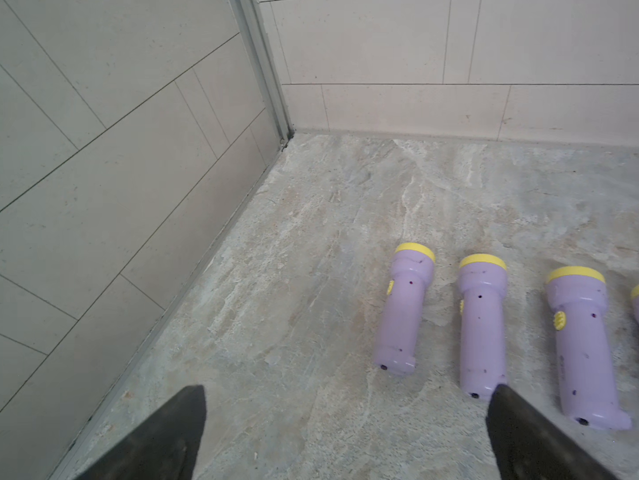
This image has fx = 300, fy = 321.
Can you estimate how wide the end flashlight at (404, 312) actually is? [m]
It measures about 0.036 metres.
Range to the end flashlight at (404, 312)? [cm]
Roughly 28.0 centimetres.
